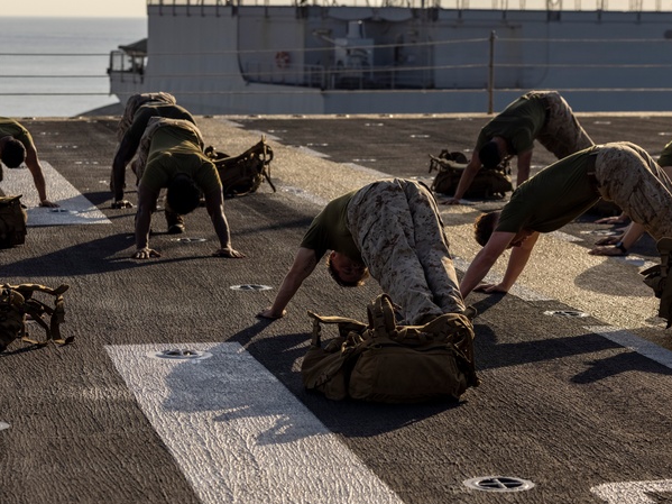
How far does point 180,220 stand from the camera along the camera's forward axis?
13556 mm

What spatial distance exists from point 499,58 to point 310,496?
214 feet

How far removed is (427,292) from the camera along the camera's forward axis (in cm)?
806

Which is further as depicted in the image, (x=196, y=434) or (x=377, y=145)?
(x=377, y=145)

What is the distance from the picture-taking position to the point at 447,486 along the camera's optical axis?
6208 mm

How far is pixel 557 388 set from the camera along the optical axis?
7.90 meters

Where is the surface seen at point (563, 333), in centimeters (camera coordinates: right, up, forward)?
(148, -53, 934)

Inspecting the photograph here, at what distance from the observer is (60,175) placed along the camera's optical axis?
17.9 m

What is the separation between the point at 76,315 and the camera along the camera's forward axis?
31.8 ft

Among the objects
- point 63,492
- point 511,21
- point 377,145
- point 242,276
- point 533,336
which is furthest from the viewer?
point 511,21

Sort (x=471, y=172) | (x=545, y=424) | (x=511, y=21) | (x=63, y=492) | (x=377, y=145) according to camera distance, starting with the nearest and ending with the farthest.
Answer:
1. (x=63, y=492)
2. (x=545, y=424)
3. (x=471, y=172)
4. (x=377, y=145)
5. (x=511, y=21)

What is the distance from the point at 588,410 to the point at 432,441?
1047 mm

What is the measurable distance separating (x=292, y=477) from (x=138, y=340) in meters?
2.88

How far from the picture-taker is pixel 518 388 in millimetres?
7902

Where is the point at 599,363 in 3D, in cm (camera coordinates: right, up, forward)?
(157, -66, 854)

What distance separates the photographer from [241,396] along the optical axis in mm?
7681

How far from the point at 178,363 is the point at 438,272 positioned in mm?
1622

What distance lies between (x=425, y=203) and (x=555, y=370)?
124 cm

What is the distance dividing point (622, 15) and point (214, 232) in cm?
6143

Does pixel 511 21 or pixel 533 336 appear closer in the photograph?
pixel 533 336

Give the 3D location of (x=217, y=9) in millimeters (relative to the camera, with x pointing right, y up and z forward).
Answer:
(-6032, 12293, 72138)

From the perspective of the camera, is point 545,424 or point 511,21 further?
point 511,21

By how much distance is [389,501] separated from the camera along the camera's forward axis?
6020 mm
